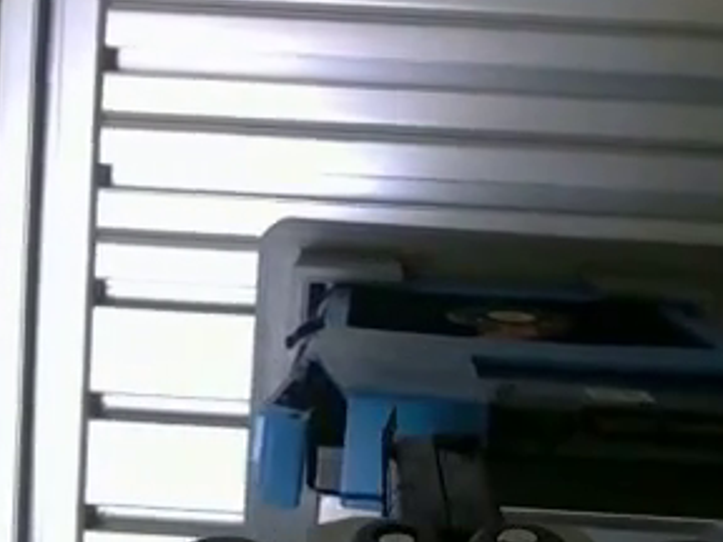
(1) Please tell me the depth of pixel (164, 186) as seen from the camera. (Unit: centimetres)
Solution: approximately 33.7 centimetres
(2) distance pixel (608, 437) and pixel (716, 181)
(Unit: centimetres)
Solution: approximately 17.4 centimetres
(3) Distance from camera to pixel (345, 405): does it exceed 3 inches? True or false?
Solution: true
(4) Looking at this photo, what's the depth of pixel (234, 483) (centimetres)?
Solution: approximately 34.9 centimetres
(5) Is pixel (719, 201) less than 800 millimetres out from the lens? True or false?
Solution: true
